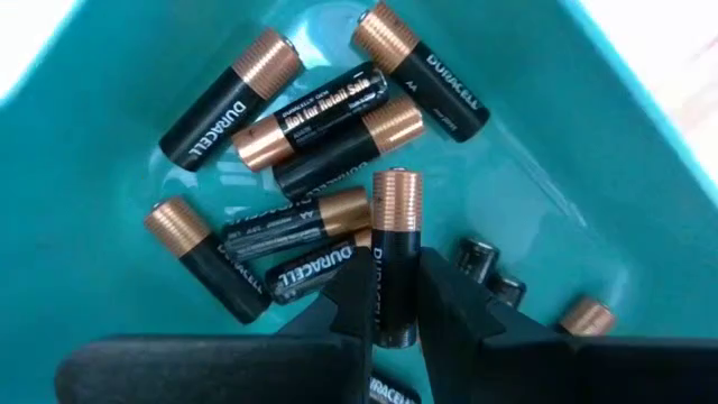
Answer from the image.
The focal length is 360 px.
Please tell me the depth of point (647,84) as seen from the camera. Use a full sentence. From the viewpoint of this photo, point (647,84) is 13.1 centimetres away.
How much larger is the depth of point (521,278) than that of point (224,284)? Use a full sentence. The additional distance from the camera to point (521,278), beyond point (224,284), is 2.6 centimetres.
Please compare point (213,25) and point (591,239) and say which is nearer to the camera. Use a full sentence. Of point (213,25) and point (591,239), the shallower in depth is point (213,25).
If I drew a straight line from point (591,239) to point (521,278), how long would it be? Use a full sentence. In the real scene, point (591,239) and point (521,278) are separated by 3.1 centimetres, point to point.
